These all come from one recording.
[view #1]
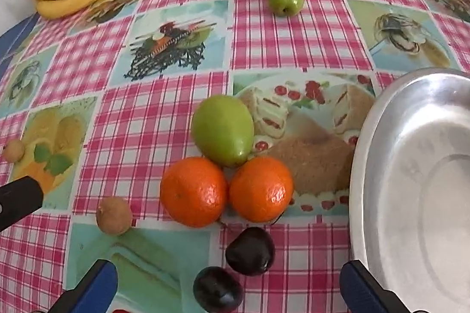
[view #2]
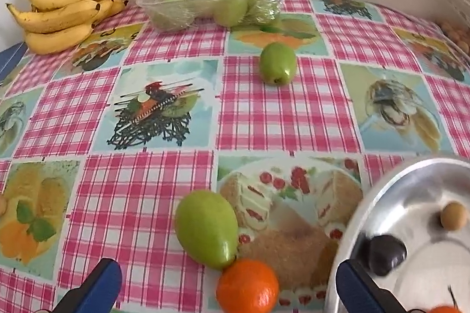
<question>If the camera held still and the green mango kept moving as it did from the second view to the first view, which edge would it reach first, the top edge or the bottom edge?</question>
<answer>the top edge</answer>
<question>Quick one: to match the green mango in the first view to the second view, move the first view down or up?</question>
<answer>down</answer>
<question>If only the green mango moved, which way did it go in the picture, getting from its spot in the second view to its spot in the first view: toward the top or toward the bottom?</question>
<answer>toward the top</answer>
